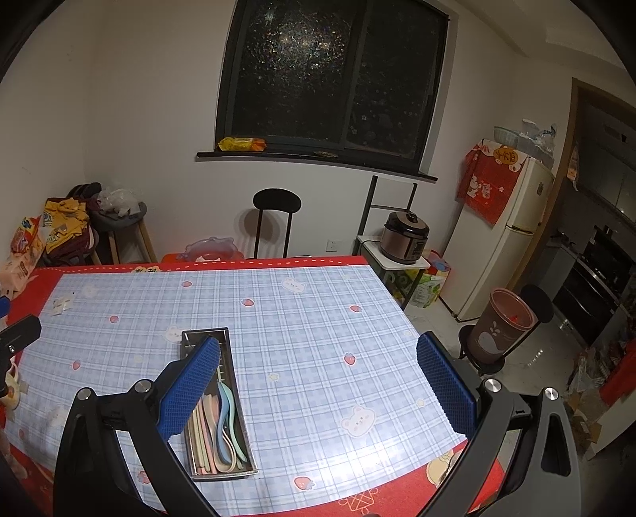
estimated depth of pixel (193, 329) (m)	0.476
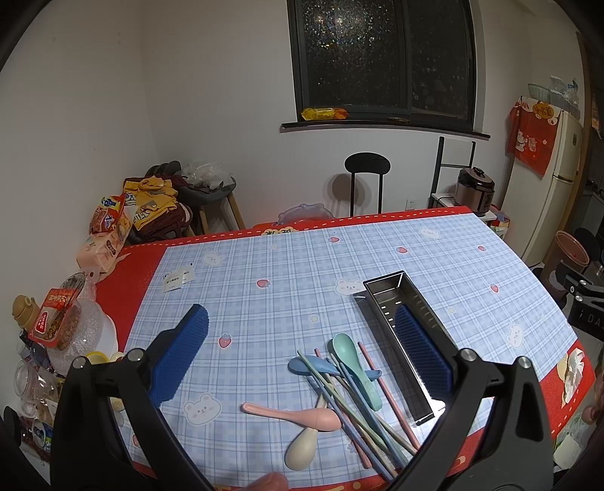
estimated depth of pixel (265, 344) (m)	0.381
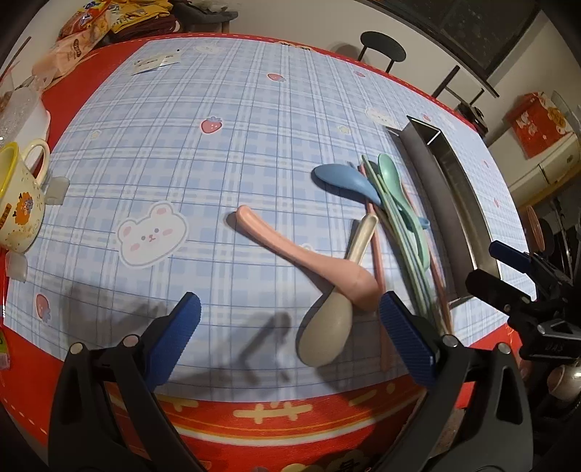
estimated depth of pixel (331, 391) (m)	0.151
